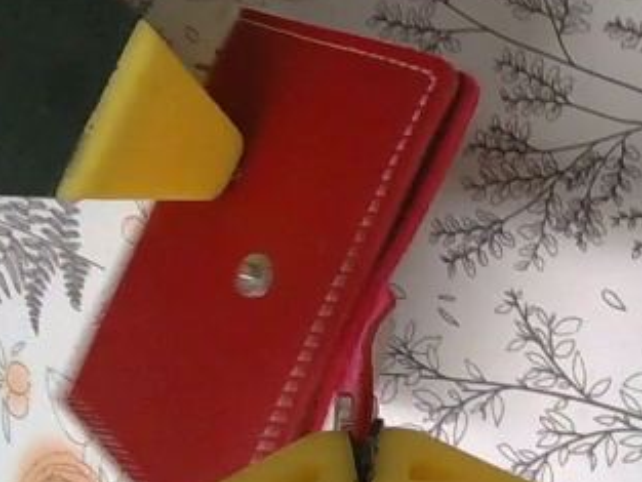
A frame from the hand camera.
ok so point (x=150, y=448) and point (x=113, y=138), which one is further away from the camera in this shot
[A] point (x=113, y=138) [B] point (x=150, y=448)
Answer:
B
Is distance camera to the card holder at (x=267, y=294) smaller than 20 cm?
[A] No [B] Yes
Answer:
B
What's the z-distance of point (x=91, y=154) from the camera?
[A] 14.4 cm [B] 9.3 cm [C] 3.8 cm [D] 6.0 cm
Answer:
A
distance from the card holder at (x=267, y=294) to point (x=103, y=446)?
[A] 9.8 cm [B] 5.5 cm
Answer:
B
What's the camera's distance to point (x=290, y=144)?
[A] 8.4 cm [B] 17.0 cm [C] 34.4 cm
Answer:
B
For this image, determine the depth of point (x=378, y=337).
[A] 28.6 cm [B] 19.6 cm
Answer:
B
